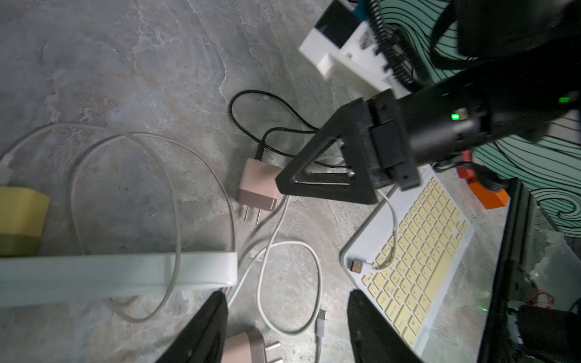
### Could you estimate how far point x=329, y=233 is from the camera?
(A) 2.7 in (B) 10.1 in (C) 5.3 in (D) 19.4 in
(B)

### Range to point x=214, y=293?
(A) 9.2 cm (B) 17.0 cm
(A)

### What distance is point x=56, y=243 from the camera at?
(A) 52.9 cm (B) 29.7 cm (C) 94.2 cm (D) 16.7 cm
(D)

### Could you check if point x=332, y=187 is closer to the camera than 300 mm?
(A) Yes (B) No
(A)

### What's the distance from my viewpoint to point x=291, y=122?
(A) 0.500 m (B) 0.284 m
(B)

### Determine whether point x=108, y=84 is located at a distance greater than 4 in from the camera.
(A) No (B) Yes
(B)

